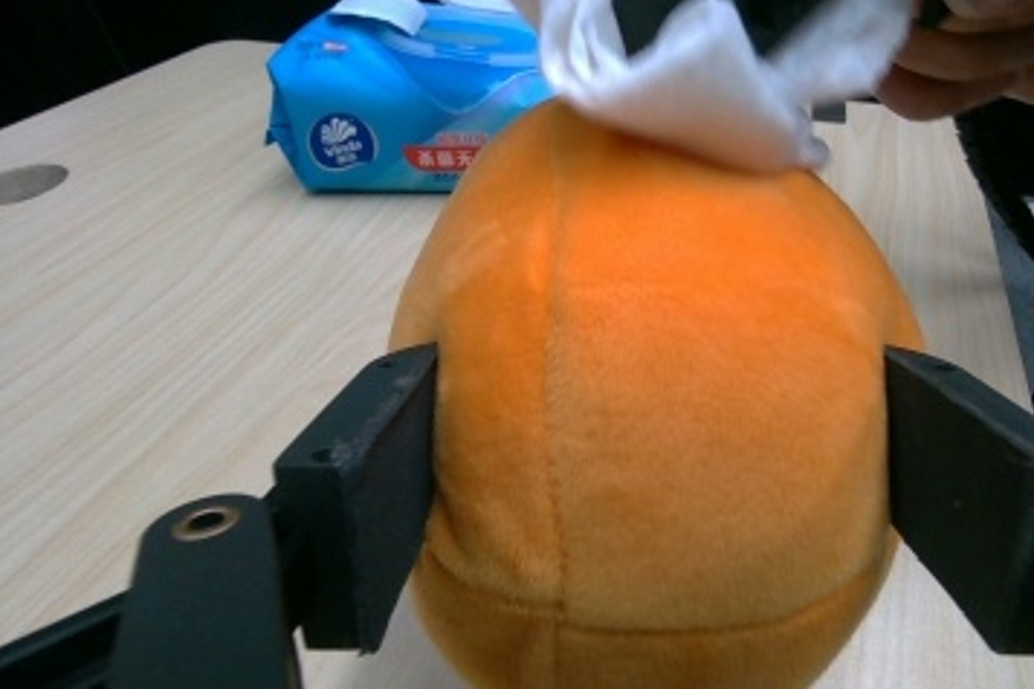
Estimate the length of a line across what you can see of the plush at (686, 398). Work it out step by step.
Actual span ≈ 6.0 cm
Endpoints: (439, 391), (885, 405)
Apparent span = √((885 − 439)² + (405 − 391)²) = 446 px
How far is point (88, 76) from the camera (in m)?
1.304
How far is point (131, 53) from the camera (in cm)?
121.8
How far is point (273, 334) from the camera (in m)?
0.256
